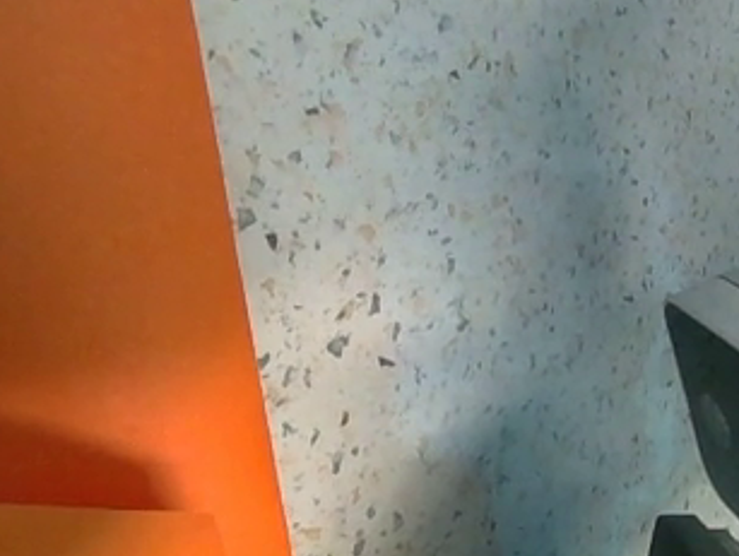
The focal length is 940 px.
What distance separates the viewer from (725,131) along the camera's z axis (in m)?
0.247

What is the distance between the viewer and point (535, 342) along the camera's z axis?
0.608ft

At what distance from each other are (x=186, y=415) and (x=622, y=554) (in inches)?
5.99

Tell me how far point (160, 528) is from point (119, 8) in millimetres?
58

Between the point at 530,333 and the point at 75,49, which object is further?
the point at 530,333

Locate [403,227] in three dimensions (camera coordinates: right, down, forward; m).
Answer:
(0.006, -0.008, 0.151)

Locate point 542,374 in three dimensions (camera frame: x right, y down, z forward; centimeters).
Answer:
(3.6, 2.0, 18.9)

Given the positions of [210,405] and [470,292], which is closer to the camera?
[210,405]

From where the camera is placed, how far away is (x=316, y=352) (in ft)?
0.457

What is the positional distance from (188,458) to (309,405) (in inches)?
0.98

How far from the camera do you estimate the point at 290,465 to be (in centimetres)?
13.7

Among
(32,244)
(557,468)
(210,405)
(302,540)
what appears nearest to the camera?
(32,244)

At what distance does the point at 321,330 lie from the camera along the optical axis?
0.140m

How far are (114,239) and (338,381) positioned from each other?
0.048 m

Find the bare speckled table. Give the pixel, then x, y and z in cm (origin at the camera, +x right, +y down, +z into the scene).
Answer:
[480,107], at (1.9, -2.9, 16.3)

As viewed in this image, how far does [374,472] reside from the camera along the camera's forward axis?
0.500 ft

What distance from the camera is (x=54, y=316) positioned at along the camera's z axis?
10.3 cm

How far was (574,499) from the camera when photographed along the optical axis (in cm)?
20.6
